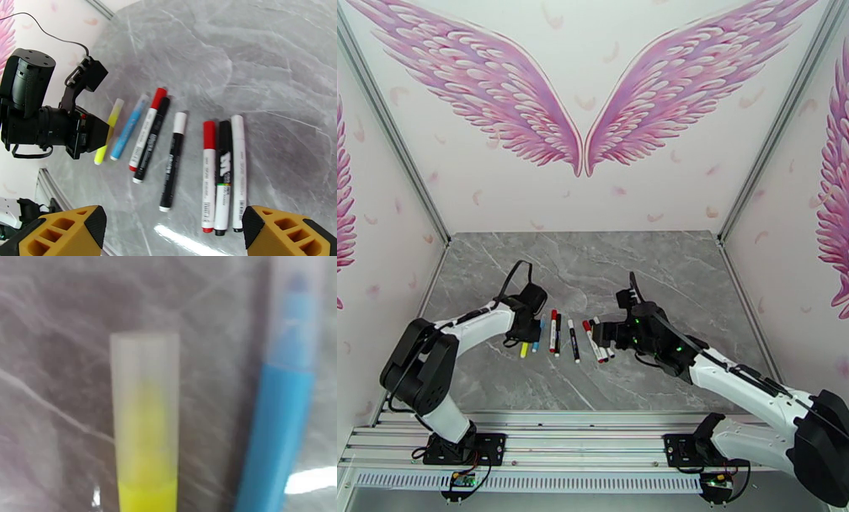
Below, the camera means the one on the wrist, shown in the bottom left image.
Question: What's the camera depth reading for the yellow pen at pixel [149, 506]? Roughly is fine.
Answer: 75 mm.

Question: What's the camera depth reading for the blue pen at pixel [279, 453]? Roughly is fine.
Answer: 83 mm.

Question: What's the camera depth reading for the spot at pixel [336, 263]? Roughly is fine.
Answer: 83 mm.

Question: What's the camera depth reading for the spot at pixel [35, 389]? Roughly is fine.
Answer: 95 mm.

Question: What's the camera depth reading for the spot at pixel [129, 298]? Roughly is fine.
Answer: 88 mm.

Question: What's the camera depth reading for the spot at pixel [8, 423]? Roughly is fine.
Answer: 98 mm.

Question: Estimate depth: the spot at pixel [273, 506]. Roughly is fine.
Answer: 86 mm.

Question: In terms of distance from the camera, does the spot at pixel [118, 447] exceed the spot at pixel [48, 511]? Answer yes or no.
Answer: No.

